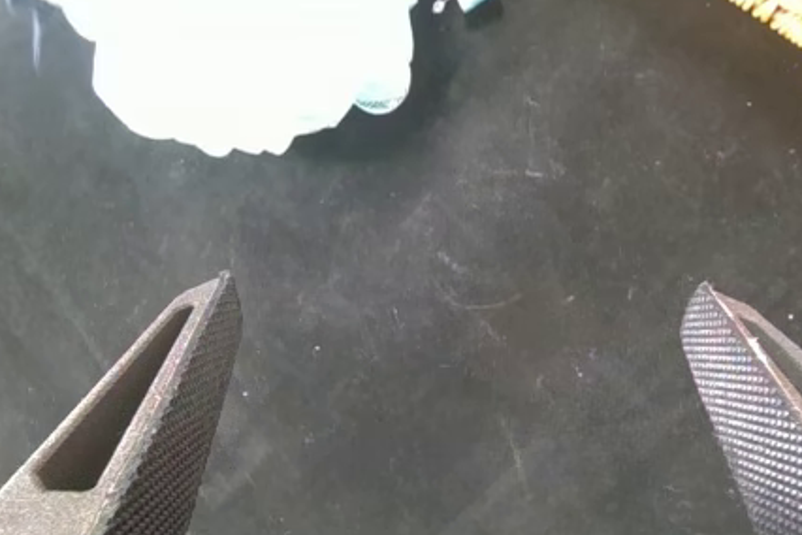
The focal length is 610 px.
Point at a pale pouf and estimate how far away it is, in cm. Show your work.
Pixel: (253, 63)
Edge pixels: (93, 71), (411, 71)
Apparent size = 411 − 93 = 318 px
Real size ≈ 12.5 cm
Distance from the camera = focal length × real size ÷ apparent size = 610 × 12.5 ÷ 318 = 24.0 cm
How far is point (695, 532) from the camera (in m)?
0.226
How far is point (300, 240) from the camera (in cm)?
28.7
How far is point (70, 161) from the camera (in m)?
0.337
